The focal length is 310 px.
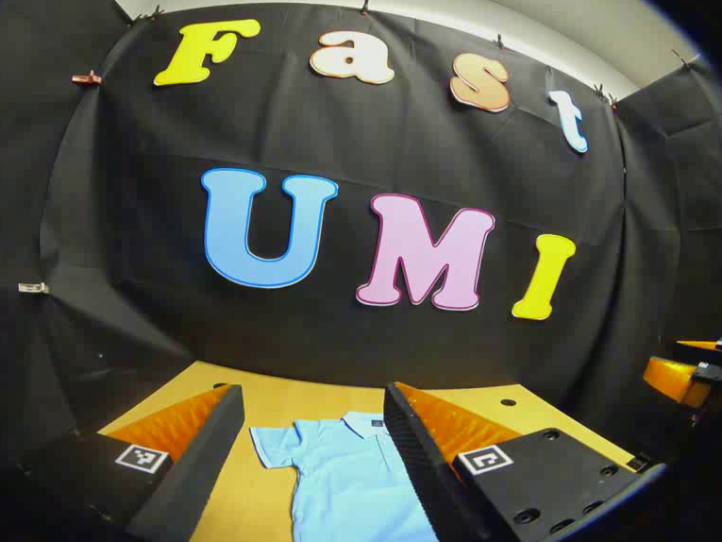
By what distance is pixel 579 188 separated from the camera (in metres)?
0.810

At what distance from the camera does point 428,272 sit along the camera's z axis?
2.566 ft

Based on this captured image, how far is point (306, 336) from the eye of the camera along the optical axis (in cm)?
79.5

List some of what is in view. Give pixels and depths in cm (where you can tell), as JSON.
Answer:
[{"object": "wooden table", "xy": [271, 406], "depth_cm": 68.9}, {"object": "light blue polo shirt", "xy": [351, 496]}]

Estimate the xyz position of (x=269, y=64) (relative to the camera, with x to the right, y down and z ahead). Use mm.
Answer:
(-234, -645, 632)

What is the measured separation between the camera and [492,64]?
2.407 feet

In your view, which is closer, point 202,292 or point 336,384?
point 202,292

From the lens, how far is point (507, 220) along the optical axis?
2.609ft

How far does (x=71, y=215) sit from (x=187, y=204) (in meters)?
0.386

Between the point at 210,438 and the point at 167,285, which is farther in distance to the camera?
the point at 167,285

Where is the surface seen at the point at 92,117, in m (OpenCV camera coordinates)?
(-0.808, -0.526, 0.532)

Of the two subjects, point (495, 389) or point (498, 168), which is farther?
point (495, 389)

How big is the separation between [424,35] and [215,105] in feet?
2.353

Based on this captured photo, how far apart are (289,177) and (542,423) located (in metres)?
1.046

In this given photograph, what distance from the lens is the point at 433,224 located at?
0.766 meters

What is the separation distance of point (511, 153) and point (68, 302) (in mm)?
1331

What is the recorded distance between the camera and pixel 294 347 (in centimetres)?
80.9

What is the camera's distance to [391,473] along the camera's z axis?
1.525ft
